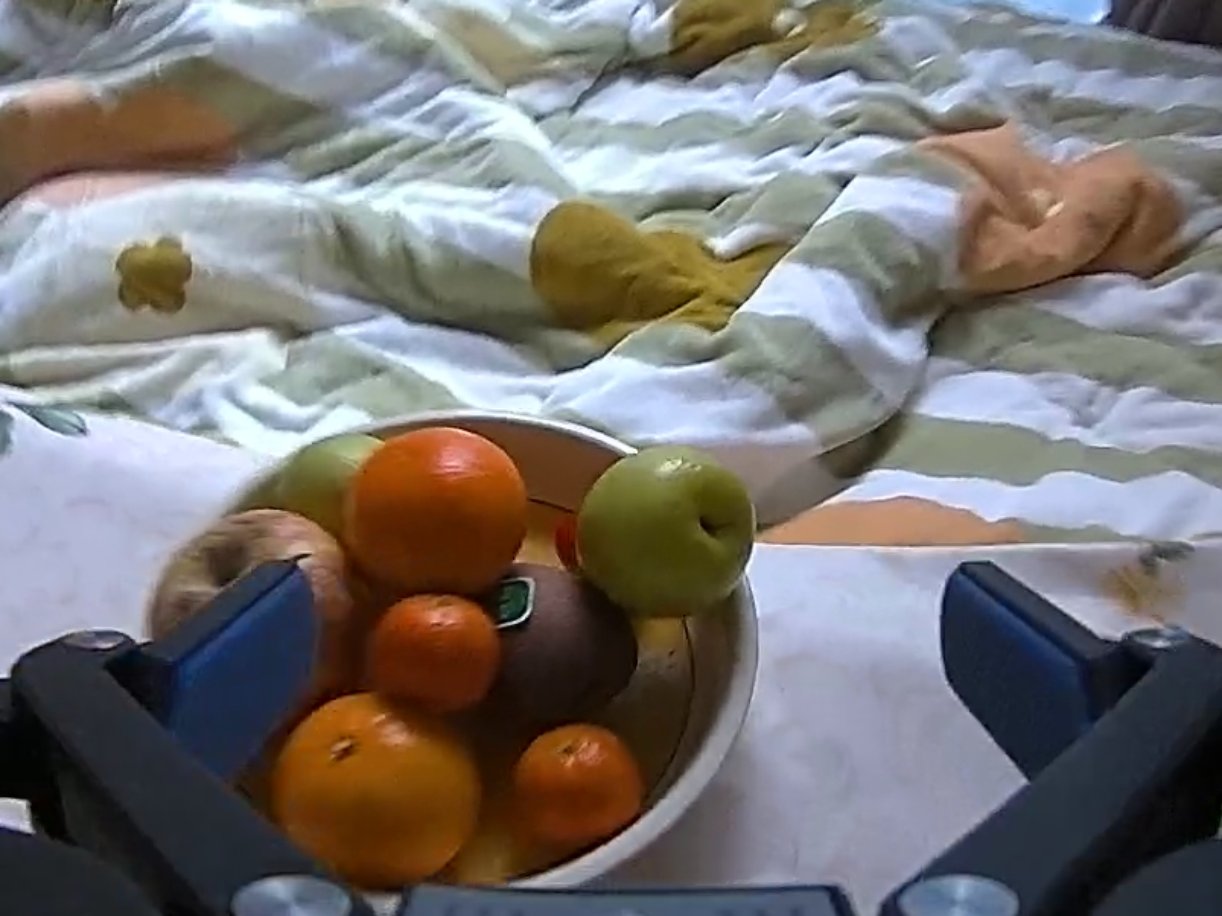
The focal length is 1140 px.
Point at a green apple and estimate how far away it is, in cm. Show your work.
Pixel: (667, 524)
Opposite edges: (577, 531), (754, 531)
Size in pixels = 754 - 577 = 177 px
True size ≈ 5.3 cm
Distance from the camera = focal length × true size / size in pixels = 1140 × 5.3 / 177 = 34.1 cm
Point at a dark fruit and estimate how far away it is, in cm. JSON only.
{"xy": [566, 633], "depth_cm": 32.4}
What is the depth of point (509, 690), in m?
0.318
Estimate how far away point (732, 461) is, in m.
0.620
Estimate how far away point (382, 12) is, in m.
1.019
